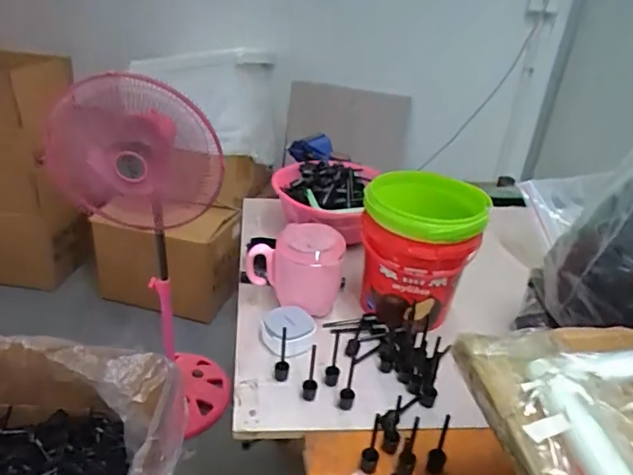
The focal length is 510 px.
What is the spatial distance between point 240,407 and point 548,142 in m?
1.604

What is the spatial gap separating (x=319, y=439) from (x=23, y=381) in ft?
2.405

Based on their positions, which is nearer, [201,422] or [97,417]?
[97,417]

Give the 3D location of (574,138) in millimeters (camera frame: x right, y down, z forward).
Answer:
(869, -334, 1738)

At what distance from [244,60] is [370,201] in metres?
1.161

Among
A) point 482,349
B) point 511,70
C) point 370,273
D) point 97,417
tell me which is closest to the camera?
point 482,349

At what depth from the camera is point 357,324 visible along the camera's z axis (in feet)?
1.943

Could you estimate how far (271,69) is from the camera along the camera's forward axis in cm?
165.6

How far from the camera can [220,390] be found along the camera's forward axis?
140.2 cm

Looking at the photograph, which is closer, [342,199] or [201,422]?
[342,199]

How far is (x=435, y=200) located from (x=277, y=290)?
21.9 centimetres

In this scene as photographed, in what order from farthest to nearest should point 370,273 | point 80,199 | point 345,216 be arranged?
point 80,199 > point 345,216 > point 370,273

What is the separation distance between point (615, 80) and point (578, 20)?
24.1 centimetres

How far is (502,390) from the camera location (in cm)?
34.2

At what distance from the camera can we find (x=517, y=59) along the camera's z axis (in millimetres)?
1552

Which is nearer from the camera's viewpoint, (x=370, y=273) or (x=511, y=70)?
(x=370, y=273)

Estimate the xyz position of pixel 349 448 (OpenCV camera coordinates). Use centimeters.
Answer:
(2.9, 18.5, 44.9)

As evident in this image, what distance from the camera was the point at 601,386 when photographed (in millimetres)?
331

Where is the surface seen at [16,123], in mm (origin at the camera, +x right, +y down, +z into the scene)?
(-896, -339, 1516)

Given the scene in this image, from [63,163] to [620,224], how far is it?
107.2 cm

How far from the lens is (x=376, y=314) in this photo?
1.937 feet

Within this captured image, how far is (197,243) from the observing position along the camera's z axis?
60.48 inches

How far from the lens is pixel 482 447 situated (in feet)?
1.540
